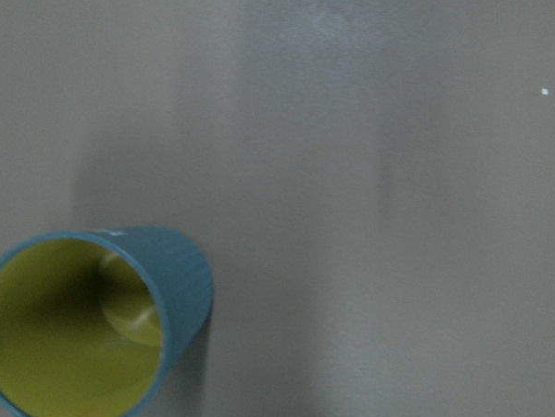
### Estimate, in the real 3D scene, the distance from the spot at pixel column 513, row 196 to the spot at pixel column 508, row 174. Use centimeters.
~1.3 centimetres

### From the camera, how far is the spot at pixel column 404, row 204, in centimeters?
~25.7 centimetres

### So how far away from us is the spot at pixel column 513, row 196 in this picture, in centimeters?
~25.3 centimetres

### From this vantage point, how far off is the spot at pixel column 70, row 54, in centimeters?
~27.3 centimetres

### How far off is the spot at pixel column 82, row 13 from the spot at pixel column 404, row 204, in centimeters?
~23.8 centimetres

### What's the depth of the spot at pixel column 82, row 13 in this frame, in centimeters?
~27.2 centimetres

